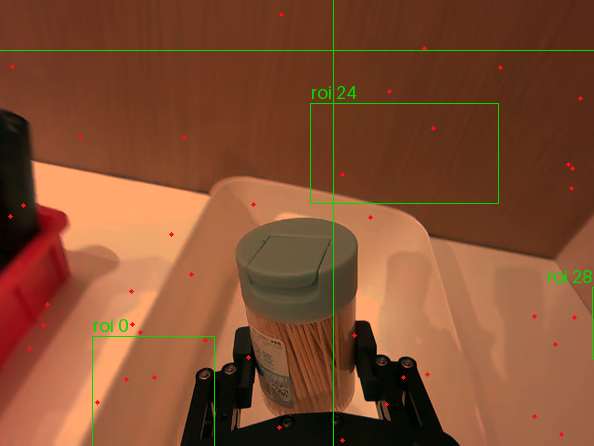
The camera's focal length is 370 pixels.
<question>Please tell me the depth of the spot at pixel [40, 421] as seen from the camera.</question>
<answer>26.6 centimeters</answer>
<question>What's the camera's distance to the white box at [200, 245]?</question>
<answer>29.7 centimeters</answer>
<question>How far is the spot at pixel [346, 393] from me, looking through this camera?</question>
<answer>14.7 centimeters</answer>
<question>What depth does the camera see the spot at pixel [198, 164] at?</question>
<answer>47.5 centimeters</answer>
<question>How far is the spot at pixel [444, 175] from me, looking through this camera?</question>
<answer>45.4 centimeters</answer>
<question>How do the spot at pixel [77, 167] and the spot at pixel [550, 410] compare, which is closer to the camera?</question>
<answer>The spot at pixel [550, 410]</answer>
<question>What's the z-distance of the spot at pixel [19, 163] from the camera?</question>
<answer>26.2 centimeters</answer>
